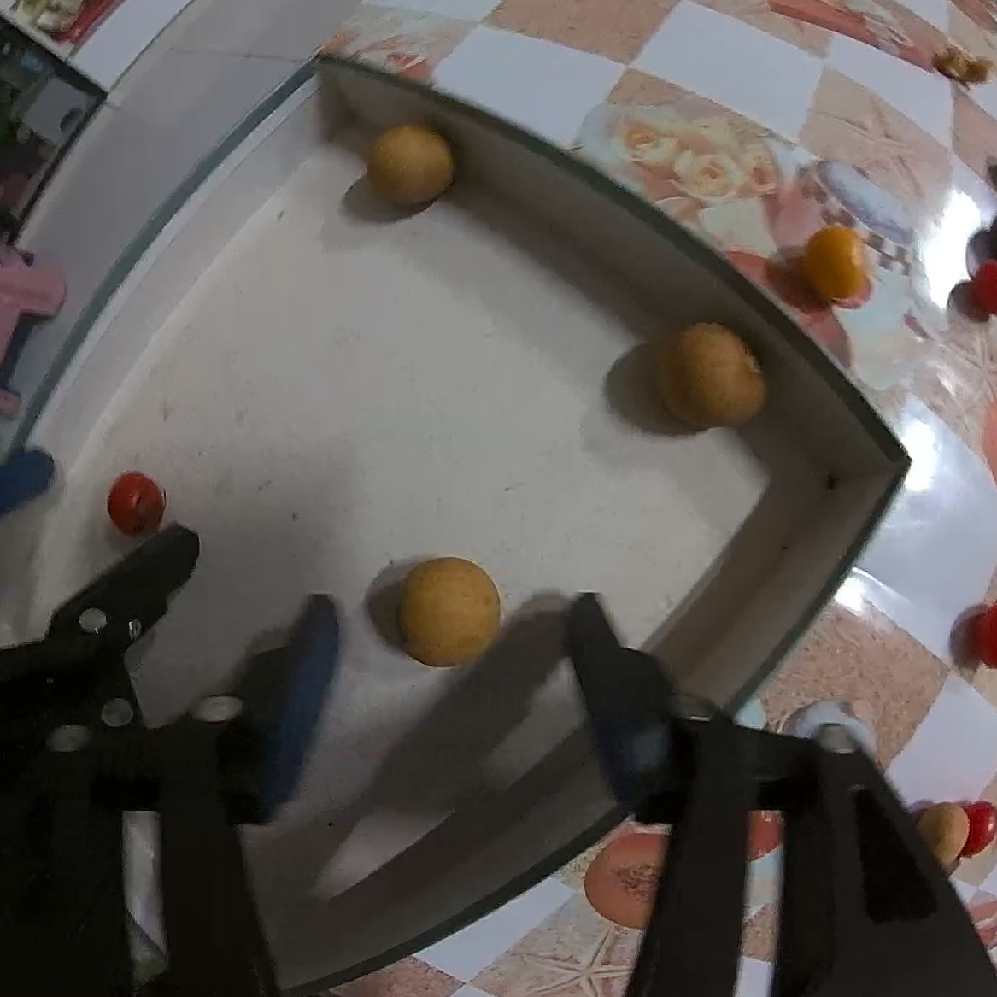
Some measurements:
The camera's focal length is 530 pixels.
In reality, the tan round fruit is 2.4 centimetres wide.
The camera depth at the tan round fruit is 11.2 centimetres.
